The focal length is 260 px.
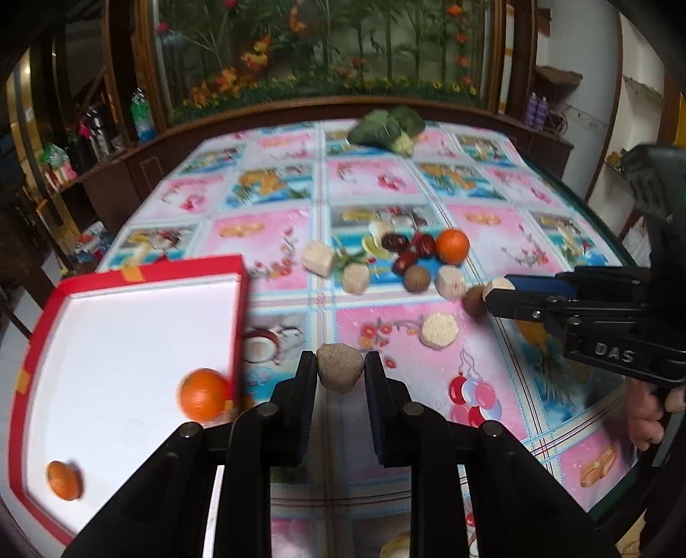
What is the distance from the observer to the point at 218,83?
0.886m

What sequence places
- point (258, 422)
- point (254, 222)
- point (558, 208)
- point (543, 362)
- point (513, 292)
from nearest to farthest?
point (258, 422) → point (513, 292) → point (543, 362) → point (254, 222) → point (558, 208)

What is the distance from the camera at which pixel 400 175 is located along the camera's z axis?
1.169ft

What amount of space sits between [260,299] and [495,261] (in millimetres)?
229

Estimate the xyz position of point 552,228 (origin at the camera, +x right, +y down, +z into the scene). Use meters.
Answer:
(0.307, -0.090, 0.283)

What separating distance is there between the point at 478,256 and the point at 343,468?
8.86 inches

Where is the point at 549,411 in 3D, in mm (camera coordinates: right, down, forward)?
(153, 88, 132)

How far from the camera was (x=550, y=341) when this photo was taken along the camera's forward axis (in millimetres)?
172

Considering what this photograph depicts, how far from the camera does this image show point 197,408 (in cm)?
12.1

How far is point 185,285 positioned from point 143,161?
1.343 m

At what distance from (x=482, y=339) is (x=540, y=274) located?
0.127 m

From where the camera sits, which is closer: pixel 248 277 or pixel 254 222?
pixel 248 277

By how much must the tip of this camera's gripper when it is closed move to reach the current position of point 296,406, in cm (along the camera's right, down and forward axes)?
(-1.4, 0.2, -5.2)

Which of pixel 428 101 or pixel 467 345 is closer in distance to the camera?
pixel 467 345

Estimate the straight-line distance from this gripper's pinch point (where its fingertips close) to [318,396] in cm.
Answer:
4.5

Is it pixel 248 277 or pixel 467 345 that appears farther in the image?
pixel 248 277

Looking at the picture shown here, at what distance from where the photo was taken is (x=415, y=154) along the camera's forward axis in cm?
42.6

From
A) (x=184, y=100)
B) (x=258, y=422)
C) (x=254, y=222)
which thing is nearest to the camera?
(x=258, y=422)

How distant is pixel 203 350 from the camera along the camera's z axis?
0.174m

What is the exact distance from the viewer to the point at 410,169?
37.4 centimetres

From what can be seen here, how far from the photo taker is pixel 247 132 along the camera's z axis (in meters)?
0.515

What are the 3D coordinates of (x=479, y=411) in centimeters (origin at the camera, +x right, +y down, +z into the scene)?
(9.1, 8.0, 14.3)

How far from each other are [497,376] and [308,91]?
1.370 metres

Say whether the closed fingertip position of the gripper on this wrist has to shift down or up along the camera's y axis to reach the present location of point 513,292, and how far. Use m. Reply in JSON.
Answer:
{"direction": "up", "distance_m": 0.034}

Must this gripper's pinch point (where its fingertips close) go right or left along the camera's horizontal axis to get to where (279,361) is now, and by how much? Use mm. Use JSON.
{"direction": "left", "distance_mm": 42}

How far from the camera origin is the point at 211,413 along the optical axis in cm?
12.3

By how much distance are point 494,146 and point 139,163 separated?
5.011 ft
